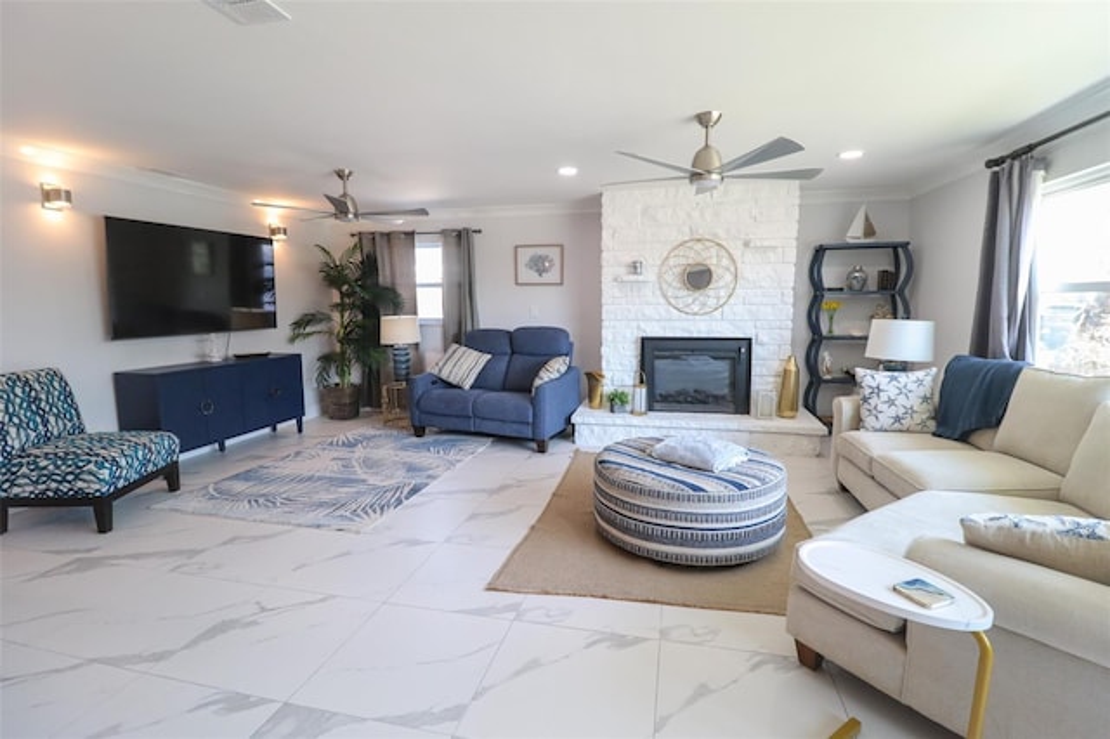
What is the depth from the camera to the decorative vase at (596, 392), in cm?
484.4
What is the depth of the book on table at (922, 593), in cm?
123.6
